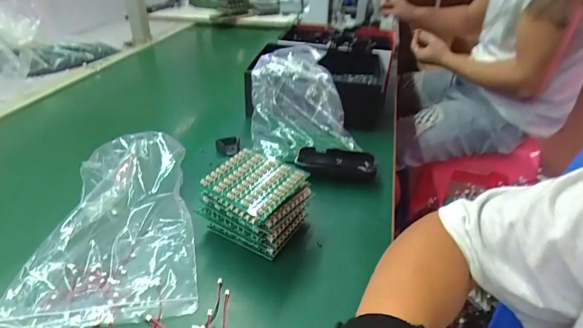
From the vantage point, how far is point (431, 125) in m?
1.07

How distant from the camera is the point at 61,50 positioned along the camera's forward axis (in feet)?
3.12

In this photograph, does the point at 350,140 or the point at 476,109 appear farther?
the point at 476,109

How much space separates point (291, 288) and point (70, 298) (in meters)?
0.20

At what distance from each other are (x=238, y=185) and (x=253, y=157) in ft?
0.16

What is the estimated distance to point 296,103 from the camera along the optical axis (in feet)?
1.96

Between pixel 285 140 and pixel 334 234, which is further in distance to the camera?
pixel 285 140

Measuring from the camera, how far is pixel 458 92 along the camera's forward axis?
1.15 m

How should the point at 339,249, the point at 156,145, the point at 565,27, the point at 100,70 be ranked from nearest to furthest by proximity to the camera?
the point at 339,249 < the point at 156,145 < the point at 565,27 < the point at 100,70

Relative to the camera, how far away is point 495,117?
1.06 m

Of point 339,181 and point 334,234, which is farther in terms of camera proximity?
point 339,181

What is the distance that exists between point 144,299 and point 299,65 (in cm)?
43.4

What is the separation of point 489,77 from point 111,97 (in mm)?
1176

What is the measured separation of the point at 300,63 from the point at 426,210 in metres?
0.60

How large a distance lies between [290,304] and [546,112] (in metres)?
1.07

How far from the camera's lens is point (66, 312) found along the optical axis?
32.6cm

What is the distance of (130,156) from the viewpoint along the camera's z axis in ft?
1.36

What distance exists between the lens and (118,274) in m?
0.37

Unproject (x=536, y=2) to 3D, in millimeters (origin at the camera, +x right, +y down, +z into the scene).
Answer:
(582, -383, 878)

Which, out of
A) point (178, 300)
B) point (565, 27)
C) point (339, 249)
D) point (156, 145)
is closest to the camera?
point (178, 300)

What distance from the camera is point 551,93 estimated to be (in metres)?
1.04

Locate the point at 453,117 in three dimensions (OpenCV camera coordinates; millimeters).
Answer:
(471, -136, 1076)

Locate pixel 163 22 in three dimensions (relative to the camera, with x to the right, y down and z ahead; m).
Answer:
(-0.591, -0.654, 1.711)
